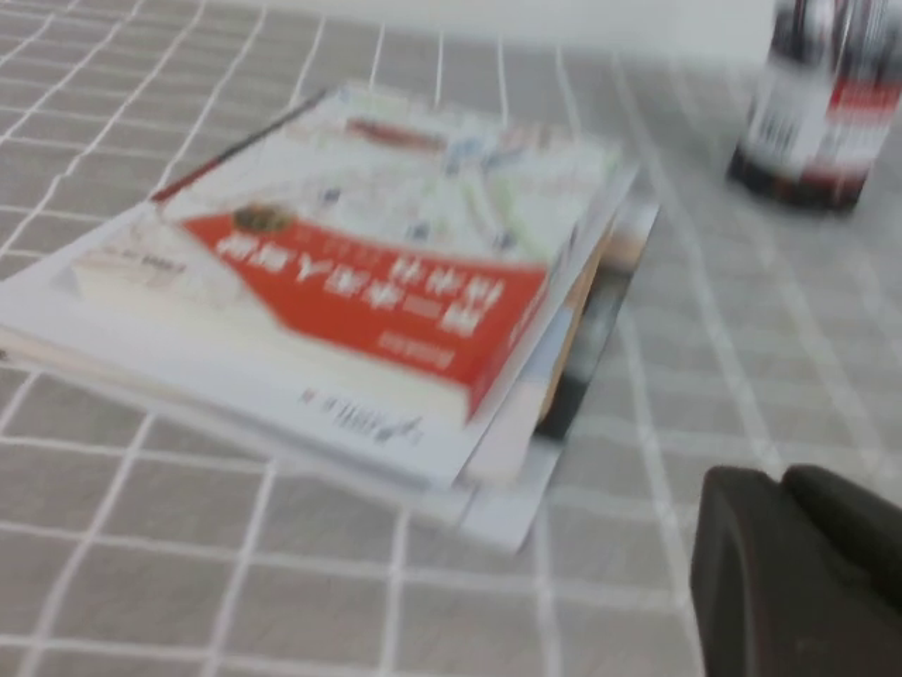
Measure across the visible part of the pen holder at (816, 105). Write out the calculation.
Real span ≈ 7.7 cm
Edge pixels: (760, 79), (891, 118)
Span in pixels = √((891 - 760)² + (118 - 79)²) = 137 px
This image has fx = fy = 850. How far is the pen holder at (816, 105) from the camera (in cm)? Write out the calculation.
Distance = focal length · real span / span in pixels = 850 · 7.7 / 137 = 47.8 cm
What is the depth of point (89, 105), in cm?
54.7
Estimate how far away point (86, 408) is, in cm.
32.6
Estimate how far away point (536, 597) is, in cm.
28.1
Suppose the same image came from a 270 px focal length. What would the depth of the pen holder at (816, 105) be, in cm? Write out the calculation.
Distance = focal length · real span / span in pixels = 270 · 7.7 / 137 = 15.2 cm
